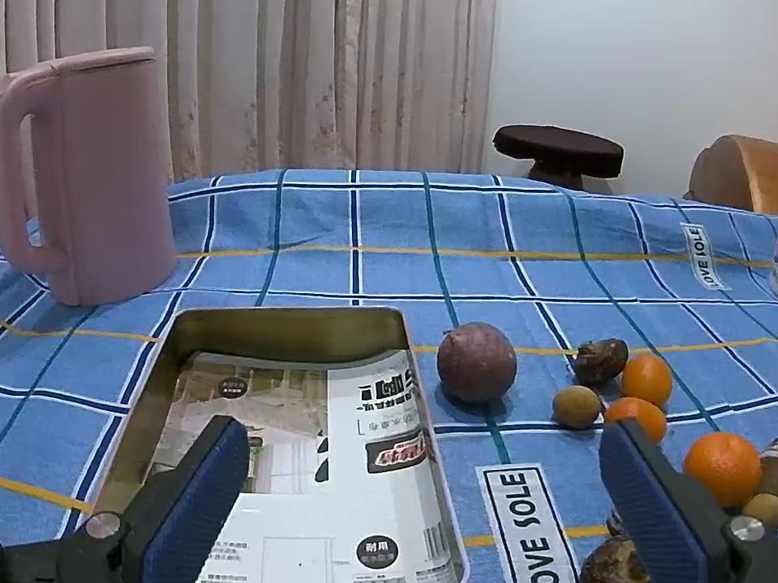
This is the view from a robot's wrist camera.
Which sideways nudge to the purple round fruit at <477, 358> is the risky one with the pink jug nearby, left or right from the camera's view?
A: left B: right
A
With pixel rows counted downward from the top edge, which has the smaller row number, the purple round fruit at <477, 358> or the pink jug?
A: the pink jug B: the purple round fruit
A
Setting something down next to the purple round fruit at <477, 358> but not between the pink jug and the purple round fruit at <477, 358>, which side of the purple round fruit at <477, 358> should it go, right or left?
A: left B: right
B
If this photo were flipped upside down, would the pink jug appear below the purple round fruit at <477, 358>?
A: no B: yes
B
